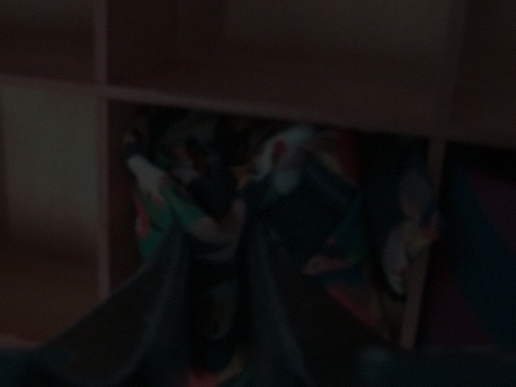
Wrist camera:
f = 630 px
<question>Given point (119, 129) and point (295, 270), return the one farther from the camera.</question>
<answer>point (119, 129)</answer>
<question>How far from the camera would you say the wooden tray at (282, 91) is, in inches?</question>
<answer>~6.4 inches</answer>
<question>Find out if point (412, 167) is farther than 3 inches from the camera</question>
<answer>yes</answer>
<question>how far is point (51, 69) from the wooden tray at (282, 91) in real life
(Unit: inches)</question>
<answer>~2.6 inches</answer>
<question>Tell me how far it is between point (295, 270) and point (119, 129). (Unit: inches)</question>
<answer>~2.9 inches</answer>
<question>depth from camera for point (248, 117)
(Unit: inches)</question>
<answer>~6.5 inches</answer>
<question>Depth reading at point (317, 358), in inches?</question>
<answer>~3.0 inches</answer>
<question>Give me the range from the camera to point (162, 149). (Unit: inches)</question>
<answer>~6.5 inches</answer>
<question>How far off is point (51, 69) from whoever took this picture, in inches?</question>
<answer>~6.9 inches</answer>
